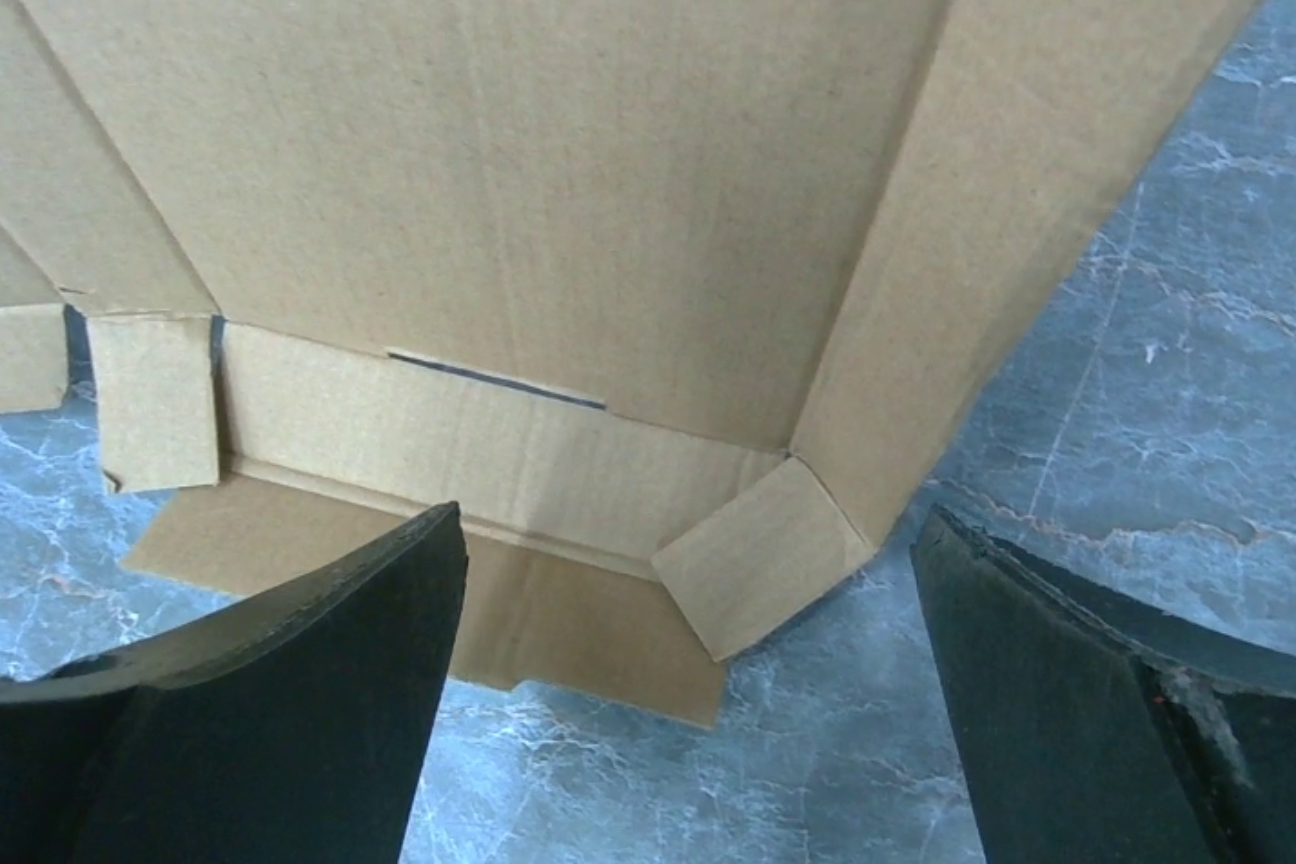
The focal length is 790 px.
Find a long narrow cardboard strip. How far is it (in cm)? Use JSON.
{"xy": [585, 478], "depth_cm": 17.5}
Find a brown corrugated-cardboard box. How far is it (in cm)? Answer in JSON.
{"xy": [628, 247], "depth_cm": 12.9}
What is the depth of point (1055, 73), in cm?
7.9
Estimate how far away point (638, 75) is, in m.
0.101
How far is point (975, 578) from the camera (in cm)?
11.6
